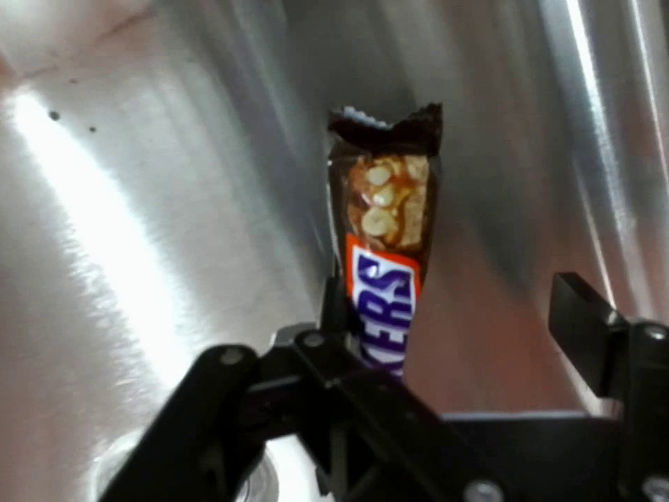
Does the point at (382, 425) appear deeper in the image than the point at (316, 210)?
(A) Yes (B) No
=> B
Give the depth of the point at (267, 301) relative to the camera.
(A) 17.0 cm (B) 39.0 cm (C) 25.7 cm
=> A
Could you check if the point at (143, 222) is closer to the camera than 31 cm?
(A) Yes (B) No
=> A
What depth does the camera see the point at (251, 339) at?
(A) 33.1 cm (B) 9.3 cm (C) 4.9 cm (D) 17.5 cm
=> D
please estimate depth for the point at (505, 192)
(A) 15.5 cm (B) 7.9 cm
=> A
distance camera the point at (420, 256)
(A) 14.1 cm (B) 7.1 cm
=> A
